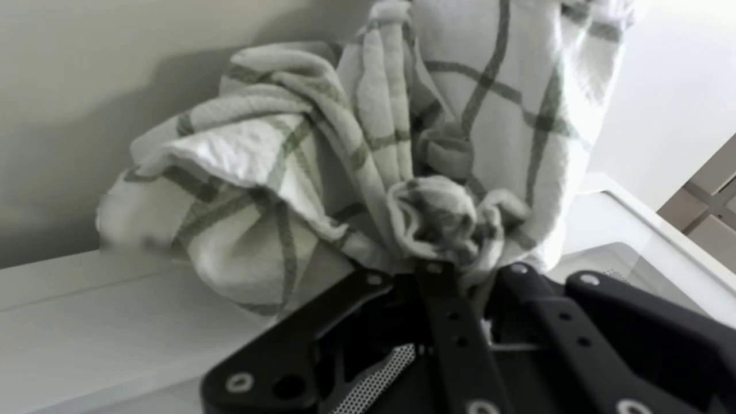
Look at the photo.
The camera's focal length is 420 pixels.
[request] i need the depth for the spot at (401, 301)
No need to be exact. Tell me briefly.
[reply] Around 5 inches.
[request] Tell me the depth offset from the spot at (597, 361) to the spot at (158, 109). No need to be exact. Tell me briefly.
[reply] Close to 3 inches.
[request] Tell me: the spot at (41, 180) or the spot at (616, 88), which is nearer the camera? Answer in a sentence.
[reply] That would be the spot at (41, 180).
